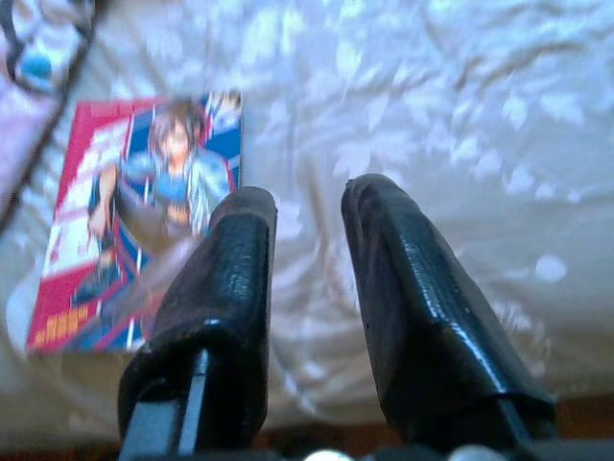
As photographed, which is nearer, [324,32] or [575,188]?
[575,188]

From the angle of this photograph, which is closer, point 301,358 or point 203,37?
point 301,358

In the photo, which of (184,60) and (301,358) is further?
(184,60)

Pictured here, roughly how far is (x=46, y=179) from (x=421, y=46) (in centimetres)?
35.8

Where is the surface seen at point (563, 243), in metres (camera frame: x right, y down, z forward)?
(0.203, 0.012, 0.293)

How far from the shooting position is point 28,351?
0.272m

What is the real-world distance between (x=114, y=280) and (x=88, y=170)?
0.323 feet

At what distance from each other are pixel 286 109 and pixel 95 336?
0.776ft

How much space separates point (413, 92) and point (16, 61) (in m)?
0.350

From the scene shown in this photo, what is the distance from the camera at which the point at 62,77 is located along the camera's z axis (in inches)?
13.10

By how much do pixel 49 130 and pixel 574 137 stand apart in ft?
1.489

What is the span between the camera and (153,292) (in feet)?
0.904

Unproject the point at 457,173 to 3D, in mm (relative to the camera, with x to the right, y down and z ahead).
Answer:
(128, -45, 316)

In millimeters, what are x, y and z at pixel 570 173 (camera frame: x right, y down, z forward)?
(222, -45, 312)

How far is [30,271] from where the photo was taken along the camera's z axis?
28.9 centimetres

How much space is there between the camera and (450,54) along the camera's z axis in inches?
14.16

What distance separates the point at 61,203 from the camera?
301 mm

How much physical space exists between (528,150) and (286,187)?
0.209 metres

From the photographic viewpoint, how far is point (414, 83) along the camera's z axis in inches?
13.74

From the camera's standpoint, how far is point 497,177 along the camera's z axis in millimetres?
313

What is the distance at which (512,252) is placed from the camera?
292mm
